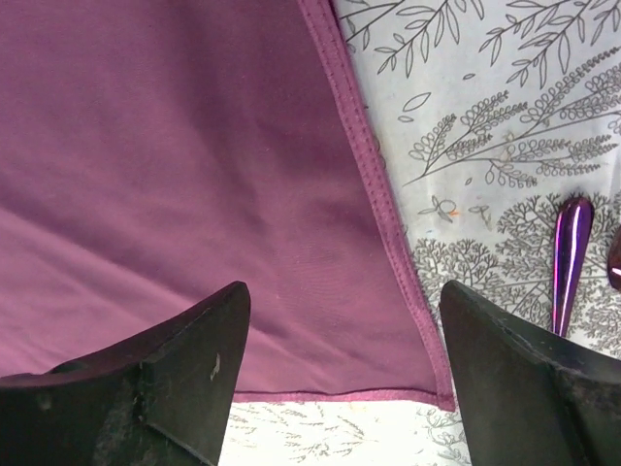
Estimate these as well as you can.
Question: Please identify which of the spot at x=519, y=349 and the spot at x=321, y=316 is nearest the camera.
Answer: spot at x=519, y=349

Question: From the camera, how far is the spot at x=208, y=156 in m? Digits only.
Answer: 0.153

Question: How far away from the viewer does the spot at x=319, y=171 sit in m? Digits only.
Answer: 0.145

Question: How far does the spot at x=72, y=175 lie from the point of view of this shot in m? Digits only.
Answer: 0.173

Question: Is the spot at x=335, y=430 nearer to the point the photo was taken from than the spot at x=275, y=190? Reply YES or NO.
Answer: NO

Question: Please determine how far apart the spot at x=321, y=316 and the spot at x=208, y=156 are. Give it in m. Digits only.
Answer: 0.089

